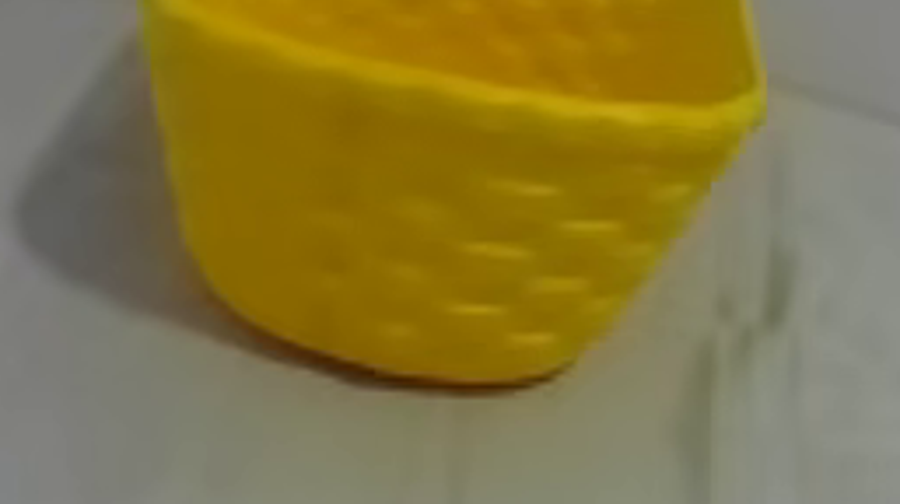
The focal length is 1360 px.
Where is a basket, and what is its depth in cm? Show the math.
Pixel: (383, 194)
Endpoints: (144, 26), (707, 183)
Size in pixels = sqrt((707 - 144)^2 + (183 - 26)^2) = 584 px
Physical size: about 17.3 cm
Depth = focal length * physical size / size in pixels = 1360 * 17.3 / 584 = 40.3 cm
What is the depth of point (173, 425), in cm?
40.8
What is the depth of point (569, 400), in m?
0.462
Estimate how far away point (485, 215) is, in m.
0.386
